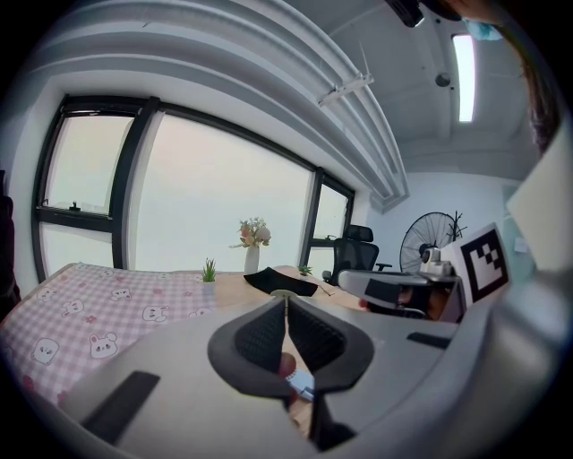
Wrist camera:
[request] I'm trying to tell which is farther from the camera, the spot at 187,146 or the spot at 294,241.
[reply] The spot at 294,241
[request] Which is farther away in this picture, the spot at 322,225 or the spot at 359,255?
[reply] The spot at 322,225
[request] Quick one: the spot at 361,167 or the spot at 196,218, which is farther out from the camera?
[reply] The spot at 361,167
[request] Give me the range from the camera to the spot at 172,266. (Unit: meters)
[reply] 0.84 m
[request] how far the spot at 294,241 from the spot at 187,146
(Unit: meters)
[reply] 1.34 m
